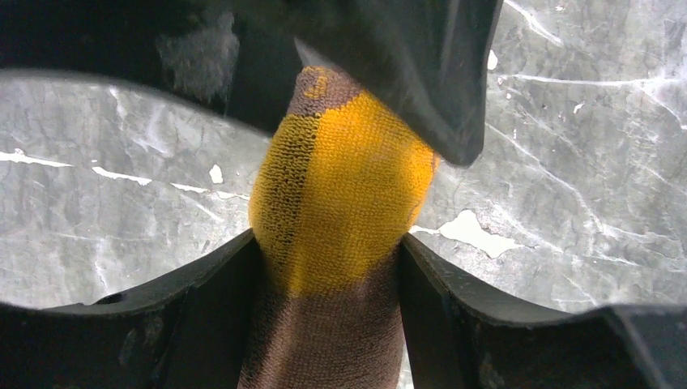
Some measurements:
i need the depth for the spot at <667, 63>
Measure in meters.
0.159 m.
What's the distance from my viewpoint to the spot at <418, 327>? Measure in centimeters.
Close to 10.6 cm.
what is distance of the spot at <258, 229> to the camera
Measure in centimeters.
Close to 12.2 cm.
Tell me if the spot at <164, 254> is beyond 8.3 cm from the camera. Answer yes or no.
yes
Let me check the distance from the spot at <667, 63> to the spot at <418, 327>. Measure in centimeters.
They're about 17.0 cm apart.
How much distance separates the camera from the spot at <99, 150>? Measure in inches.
Maybe 6.8 in.
